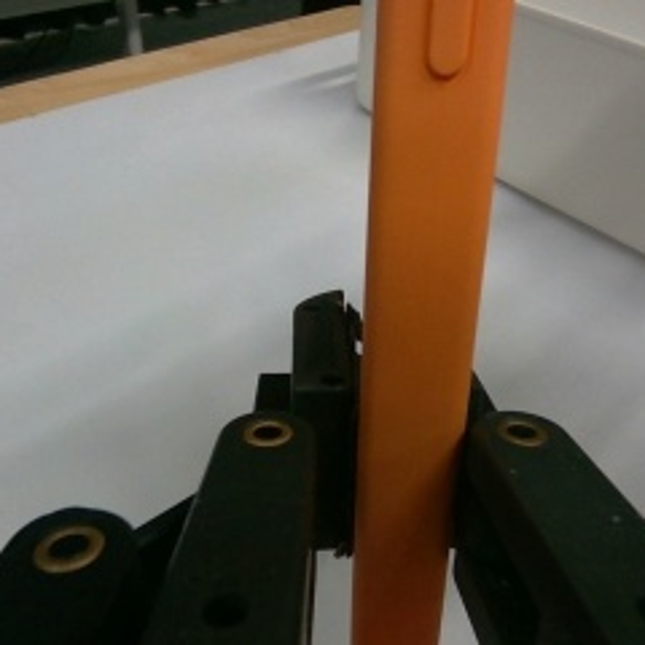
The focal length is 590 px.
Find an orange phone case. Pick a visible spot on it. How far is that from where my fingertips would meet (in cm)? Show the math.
Where the fingertips would meet: pixel (356, 362), depth ≈ 11.4 cm
Orange phone case: pixel (442, 36), depth ≈ 5.9 cm
Forward = object depth - fingertip depth = 5.9 - 11.4 = -5.5 cm
Right of the fingertips ≈ 0.4 cm
Down from the fingertips ≈ -3.7 cm
Total distance = √(forward² + right² + down²) = √((-5.5)² + 0.4² + (-3.7)²) = 6.6 cm
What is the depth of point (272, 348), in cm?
24.3
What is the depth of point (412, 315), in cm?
7.1
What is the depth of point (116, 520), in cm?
6.1
